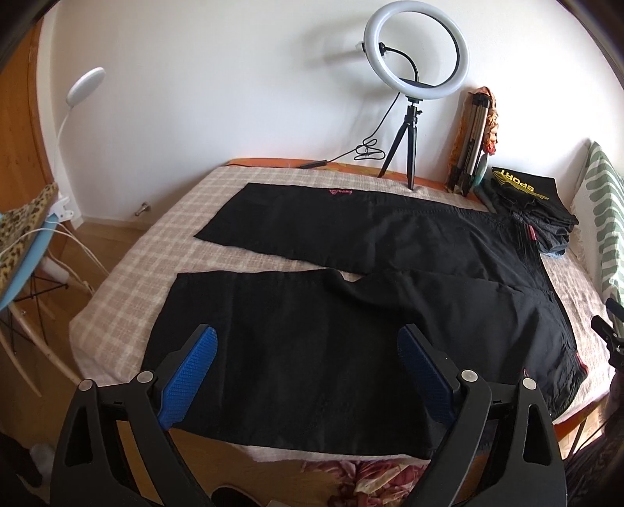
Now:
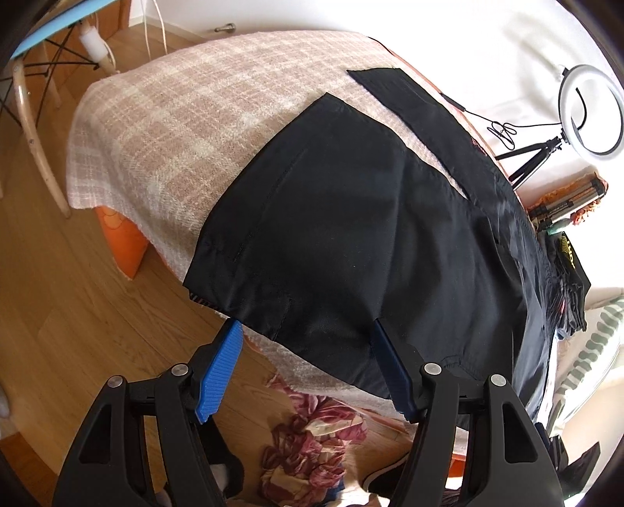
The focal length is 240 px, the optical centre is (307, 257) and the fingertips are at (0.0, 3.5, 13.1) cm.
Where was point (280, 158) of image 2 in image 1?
[160, 338]
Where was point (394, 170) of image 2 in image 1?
[224, 304]
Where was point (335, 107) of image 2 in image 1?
[181, 283]
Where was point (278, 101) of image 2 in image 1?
[153, 301]
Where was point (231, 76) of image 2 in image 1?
[129, 295]
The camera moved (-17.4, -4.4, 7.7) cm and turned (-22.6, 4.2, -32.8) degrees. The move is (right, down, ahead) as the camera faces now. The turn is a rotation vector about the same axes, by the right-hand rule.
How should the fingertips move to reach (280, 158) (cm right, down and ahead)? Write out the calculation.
Same point in image 1: (160, 338)
Lens distortion: too large to triangulate
Depth ≈ 13.8 cm
Right of the camera ≈ -1.7 cm
Down from the camera ≈ -6.1 cm
Offset = (right, down, depth) − fingertips = (-1.7, -6.1, 13.8) − (0.0, 3.5, 13.1) = (-1.7, -9.6, 0.7) cm
Between the fingers? no
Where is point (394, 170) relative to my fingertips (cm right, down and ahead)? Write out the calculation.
Same point in image 1: (224, 304)
Lens distortion: too large to triangulate
Depth ≈ 17.7 cm
Right of the camera ≈ 7.0 cm
Down from the camera ≈ -7.1 cm
Offset = (right, down, depth) − fingertips = (7.0, -7.1, 17.7) − (0.0, 3.5, 13.1) = (7.0, -10.6, 4.6) cm
Between the fingers? no
